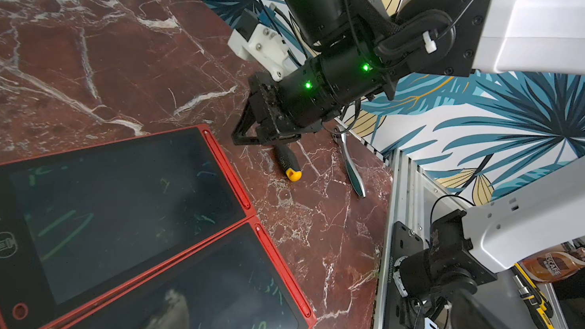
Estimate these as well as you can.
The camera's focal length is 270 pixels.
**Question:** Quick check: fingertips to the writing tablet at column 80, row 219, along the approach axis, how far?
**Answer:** The writing tablet at column 80, row 219 is 0.134 m ahead.

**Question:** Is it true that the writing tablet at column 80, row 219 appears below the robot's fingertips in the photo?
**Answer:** No.

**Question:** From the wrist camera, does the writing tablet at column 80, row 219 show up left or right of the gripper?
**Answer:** Left, no doubt.

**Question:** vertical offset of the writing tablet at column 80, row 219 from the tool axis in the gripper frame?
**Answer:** It's 0.078 m down in the gripper's frame.

